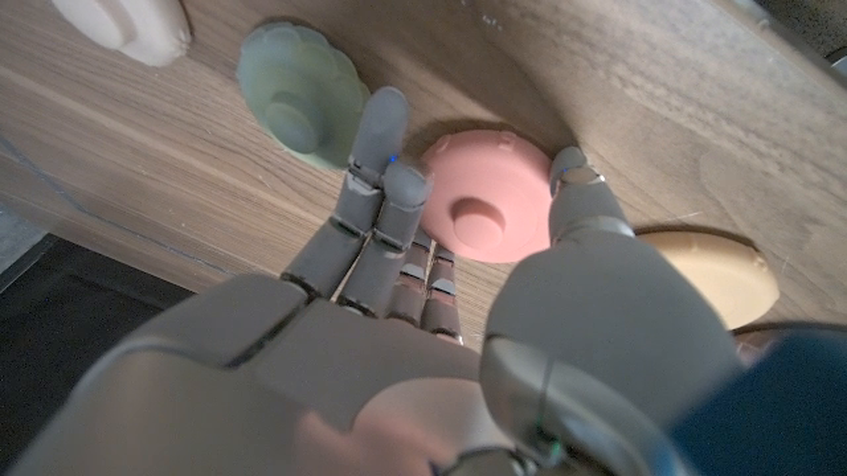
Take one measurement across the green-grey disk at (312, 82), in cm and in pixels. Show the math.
Actual span ≈ 4.7 cm
Endpoints: (269, 132), (339, 52)
Span in the image = √((339 - 269)² + (132 - 52)²) = 106 px
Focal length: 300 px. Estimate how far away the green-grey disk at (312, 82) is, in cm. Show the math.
Depth = focal length × actual span / span in the image = 300 × 4.7 / 106 = 13.3 cm
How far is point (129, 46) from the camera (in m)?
0.13
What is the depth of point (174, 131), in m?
0.21
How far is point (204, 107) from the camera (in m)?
0.18
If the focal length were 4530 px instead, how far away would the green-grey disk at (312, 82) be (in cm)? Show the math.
Depth = focal length × actual span / span in the image = 4530 × 4.7 / 106 = 200.9 cm
